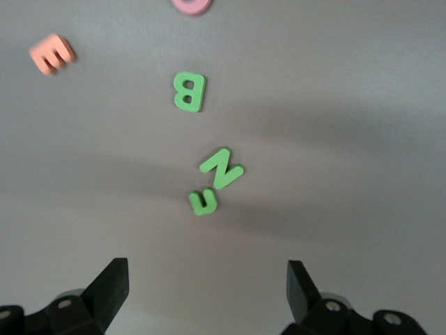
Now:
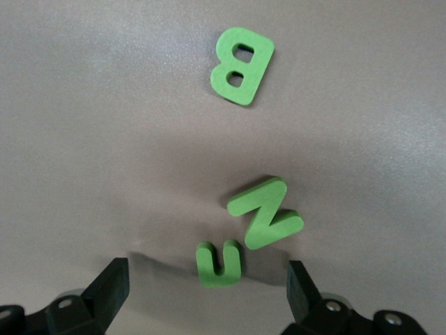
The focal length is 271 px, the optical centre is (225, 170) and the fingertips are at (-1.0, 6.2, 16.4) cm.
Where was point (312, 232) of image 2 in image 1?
[252, 173]
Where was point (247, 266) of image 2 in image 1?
[220, 199]
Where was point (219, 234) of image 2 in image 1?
[200, 184]
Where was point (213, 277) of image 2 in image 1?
[202, 208]
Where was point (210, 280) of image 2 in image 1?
[200, 210]
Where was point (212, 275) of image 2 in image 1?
[201, 208]
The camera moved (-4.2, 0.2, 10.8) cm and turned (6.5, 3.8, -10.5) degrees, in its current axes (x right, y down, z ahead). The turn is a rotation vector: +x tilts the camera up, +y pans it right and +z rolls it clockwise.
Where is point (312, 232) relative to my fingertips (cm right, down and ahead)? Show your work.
In image 1: (252, 173)
Lens distortion: small
With the camera's turn undone = (252, 173) rotated by (-6.5, -3.8, 10.5) degrees = (230, 207)
Disparity in x = 230 - 312 = -82 px
Pixels from centre = 230 - 225 = 5 px
Depth = (focal length * move right - pixels from centre * move ahead) / disparity = (271 * (-4.2) - 5 * 10.8) / (-82) = (-1138.2 - 54) / (-82) = -1192.2 / (-82) = 14.5 cm
Right of the camera = (x - centre x) * depth / focal length = (312 - 225) * 14.5 / 271 = 4.7 cm
Down from the camera = (y - centre y) * depth / focal length = (232 - 170) * 14.5 / 271 = 3.3 cm
From the fingertips = (right, down, depth) - fingertips = (4.7, 3.3, 14.5) - (-1.0, 6.2, 16.4) = (5.7, -2.9, -1.9) cm
Between the fingers? no
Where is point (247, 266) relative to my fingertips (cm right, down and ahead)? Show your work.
In image 1: (220, 199)
Lens distortion: small
With the camera's turn undone = (220, 199) rotated by (-6.5, -3.8, 10.5) degrees = (194, 228)
Disparity in x = 194 - 247 = -53 px
Pixels from centre = 194 - 225 = -31 px
Depth = (focal length * move right - pixels from centre * move ahead) / disparity = (271 * (-4.2) - (-31) * 10.8) / (-53) = (-1138.2 - (-334.8)) / (-53) = -803.4 / (-53) = 15.2 cm
Right of the camera = (x - centre x) * depth / focal length = (247 - 225) * 15.2 / 271 = 1.2 cm
Down from the camera = (y - centre y) * depth / focal length = (266 - 170) * 15.2 / 271 = 5.4 cm
From the fingertips = (right, down, depth) - fingertips = (1.2, 5.4, 15.2) - (-1.0, 6.2, 16.4) = (2.2, -0.8, -1.2) cm
Between the fingers? maybe
